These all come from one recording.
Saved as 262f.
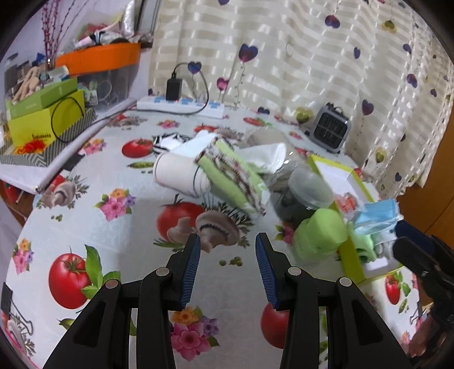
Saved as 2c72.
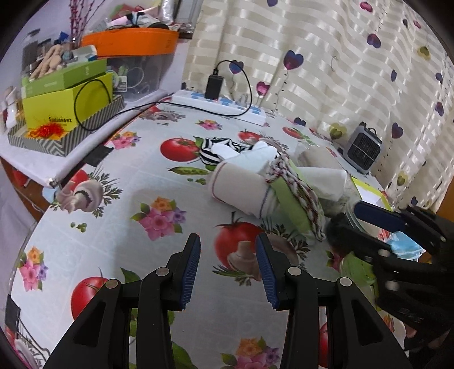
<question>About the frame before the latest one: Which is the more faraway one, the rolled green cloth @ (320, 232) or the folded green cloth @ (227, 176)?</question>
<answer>folded green cloth</answer>
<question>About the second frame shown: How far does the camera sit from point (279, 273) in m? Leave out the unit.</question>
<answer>0.077</answer>
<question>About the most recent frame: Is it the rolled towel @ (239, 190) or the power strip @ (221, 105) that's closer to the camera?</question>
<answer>rolled towel</answer>
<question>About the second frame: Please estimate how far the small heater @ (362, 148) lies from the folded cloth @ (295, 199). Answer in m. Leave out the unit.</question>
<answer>0.453</answer>
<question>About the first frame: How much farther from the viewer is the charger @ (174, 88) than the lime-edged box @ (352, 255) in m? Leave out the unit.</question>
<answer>0.226</answer>
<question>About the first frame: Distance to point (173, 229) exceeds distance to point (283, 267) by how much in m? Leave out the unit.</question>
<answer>0.115</answer>
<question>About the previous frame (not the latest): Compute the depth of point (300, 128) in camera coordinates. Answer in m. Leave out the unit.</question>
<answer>0.584</answer>
